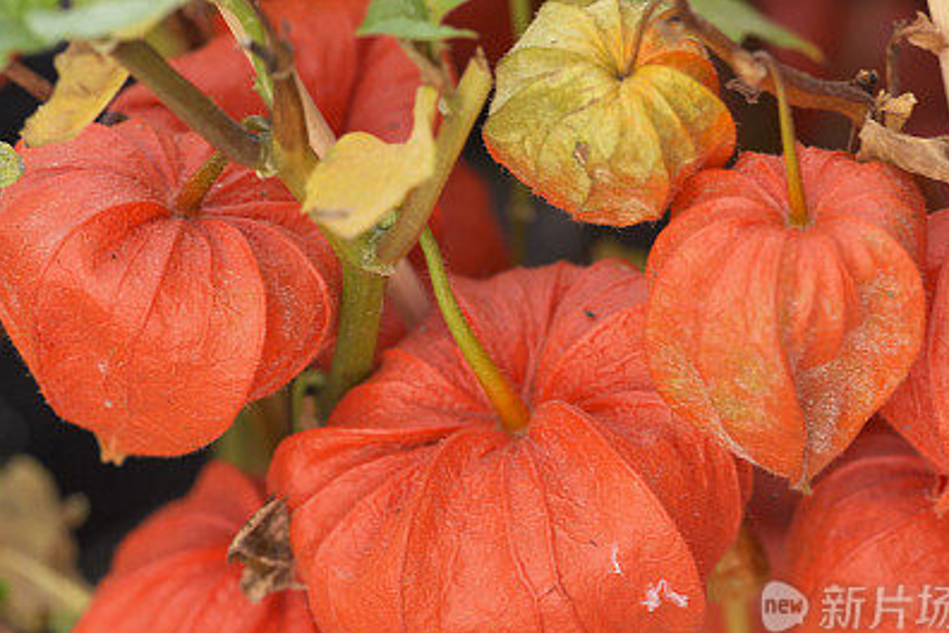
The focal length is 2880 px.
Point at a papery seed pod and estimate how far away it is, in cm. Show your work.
Location: (511, 507)
Edge pixels: (324, 627), (660, 396)
Size in pixels = sqrt((660 - 324)^2 + (627 - 396)^2) = 408 px
Physical size ≈ 4.9 cm
Depth = focal length * physical size / size in pixels = 2880 * 4.9 / 408 = 34.6 cm
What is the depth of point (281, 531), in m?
0.366
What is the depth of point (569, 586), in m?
0.341
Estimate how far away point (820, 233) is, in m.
0.328
